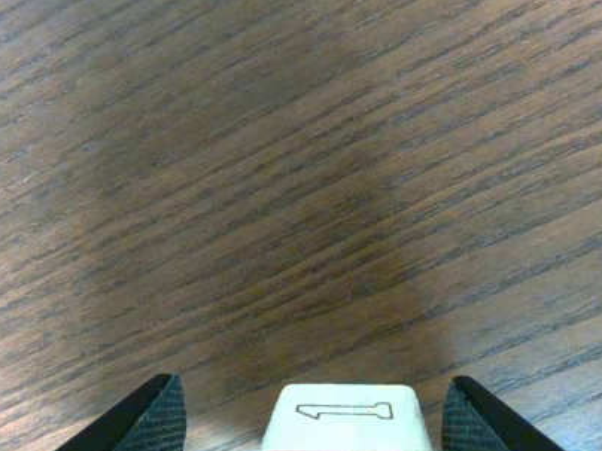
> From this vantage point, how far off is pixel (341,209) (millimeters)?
That's 107 millimeters.
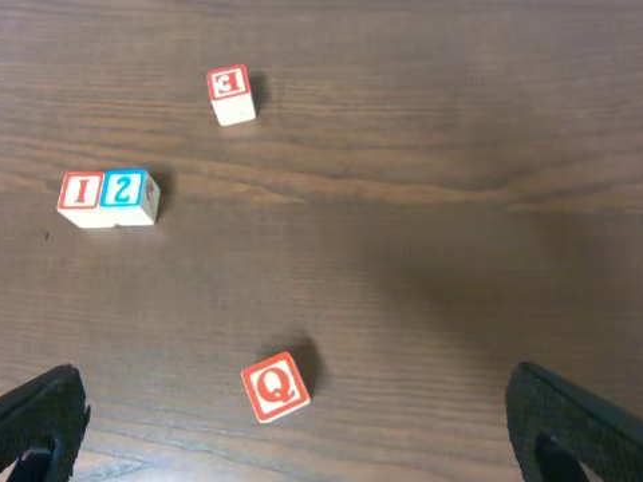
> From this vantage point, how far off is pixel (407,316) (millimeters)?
That's 284 millimeters.
